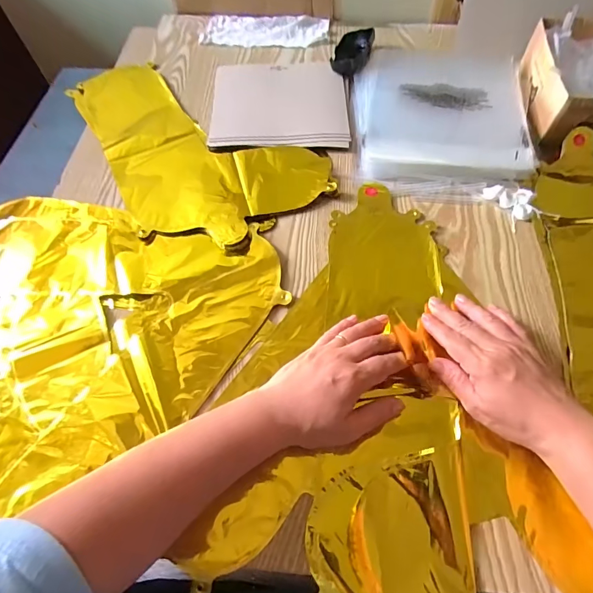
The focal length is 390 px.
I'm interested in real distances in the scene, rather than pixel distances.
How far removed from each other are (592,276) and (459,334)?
18.5 centimetres

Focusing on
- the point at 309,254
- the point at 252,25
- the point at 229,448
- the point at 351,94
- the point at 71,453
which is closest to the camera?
the point at 229,448

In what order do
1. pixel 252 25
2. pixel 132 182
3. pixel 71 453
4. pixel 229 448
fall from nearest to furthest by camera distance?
pixel 229 448 < pixel 71 453 < pixel 132 182 < pixel 252 25

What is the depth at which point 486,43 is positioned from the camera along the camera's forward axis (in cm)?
61.8

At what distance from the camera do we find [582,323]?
401mm

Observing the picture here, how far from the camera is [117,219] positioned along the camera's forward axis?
0.484 m

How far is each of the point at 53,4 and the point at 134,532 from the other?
1124 mm

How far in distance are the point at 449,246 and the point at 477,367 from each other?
167mm

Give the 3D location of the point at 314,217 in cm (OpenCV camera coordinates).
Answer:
(2.3, -9.8, 48.3)

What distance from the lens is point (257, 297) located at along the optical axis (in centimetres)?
42.1

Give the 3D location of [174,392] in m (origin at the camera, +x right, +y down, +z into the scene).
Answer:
(-0.115, 0.091, 0.370)

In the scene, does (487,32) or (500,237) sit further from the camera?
(487,32)

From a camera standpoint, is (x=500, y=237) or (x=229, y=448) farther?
(x=500, y=237)

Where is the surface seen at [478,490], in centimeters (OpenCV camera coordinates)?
(15.2, 16.2, 32.7)

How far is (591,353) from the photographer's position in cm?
38.3

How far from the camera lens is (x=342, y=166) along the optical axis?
1.721ft

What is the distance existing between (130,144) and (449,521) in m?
0.590

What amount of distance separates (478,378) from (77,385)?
1.210ft

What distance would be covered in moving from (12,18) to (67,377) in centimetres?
90.3

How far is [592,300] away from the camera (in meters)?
0.411

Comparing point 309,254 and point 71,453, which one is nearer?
point 71,453

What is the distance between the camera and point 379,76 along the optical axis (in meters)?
0.585

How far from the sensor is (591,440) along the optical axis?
28.0 cm
